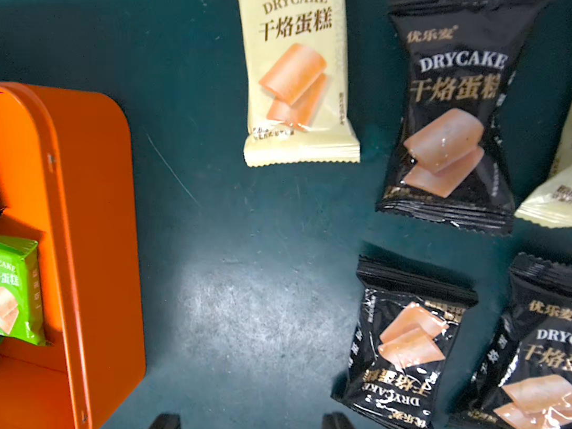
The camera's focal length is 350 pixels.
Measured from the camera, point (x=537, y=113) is 16.3 centimeters away.
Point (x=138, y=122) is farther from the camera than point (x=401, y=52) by 2.9 centimeters.
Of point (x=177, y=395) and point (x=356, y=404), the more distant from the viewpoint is point (x=177, y=395).
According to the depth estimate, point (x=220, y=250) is 20.1 centimeters from the camera.
